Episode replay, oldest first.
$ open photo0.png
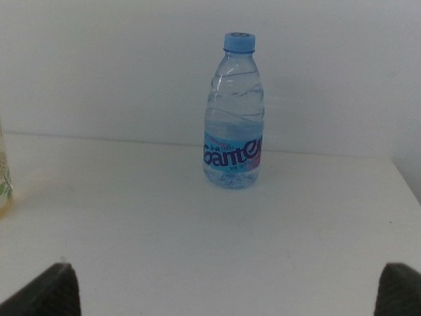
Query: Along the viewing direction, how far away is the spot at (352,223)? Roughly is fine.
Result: About 50 cm.
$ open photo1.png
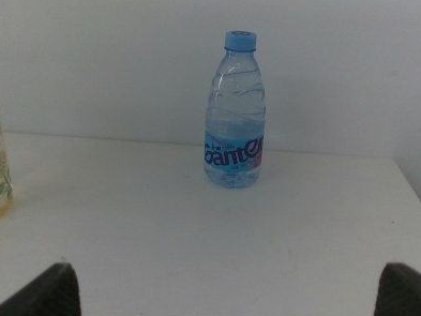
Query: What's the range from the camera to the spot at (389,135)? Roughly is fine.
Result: About 64 cm.
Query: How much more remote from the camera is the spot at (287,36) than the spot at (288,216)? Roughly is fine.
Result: About 9 cm.
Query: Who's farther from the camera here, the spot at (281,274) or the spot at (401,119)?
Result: The spot at (401,119).
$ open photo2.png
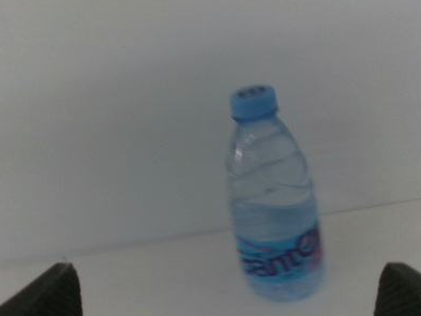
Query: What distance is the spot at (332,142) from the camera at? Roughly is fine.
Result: About 45 cm.
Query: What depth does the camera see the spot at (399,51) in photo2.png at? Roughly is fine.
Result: About 41 cm.
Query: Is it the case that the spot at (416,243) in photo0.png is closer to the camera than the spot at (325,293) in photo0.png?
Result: No.
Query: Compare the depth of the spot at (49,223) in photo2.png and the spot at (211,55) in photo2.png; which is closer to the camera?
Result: The spot at (211,55) in photo2.png.
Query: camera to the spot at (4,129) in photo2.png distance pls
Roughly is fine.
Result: About 46 cm.
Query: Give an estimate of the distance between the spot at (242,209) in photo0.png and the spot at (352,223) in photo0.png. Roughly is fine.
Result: About 11 cm.
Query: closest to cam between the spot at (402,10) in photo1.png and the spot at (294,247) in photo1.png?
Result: The spot at (294,247) in photo1.png.
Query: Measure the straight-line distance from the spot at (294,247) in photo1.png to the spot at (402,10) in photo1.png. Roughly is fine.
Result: About 32 cm.
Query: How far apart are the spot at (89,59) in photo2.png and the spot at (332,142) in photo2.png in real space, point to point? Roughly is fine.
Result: About 23 cm.
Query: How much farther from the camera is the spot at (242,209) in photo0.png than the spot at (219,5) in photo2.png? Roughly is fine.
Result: 11 cm.
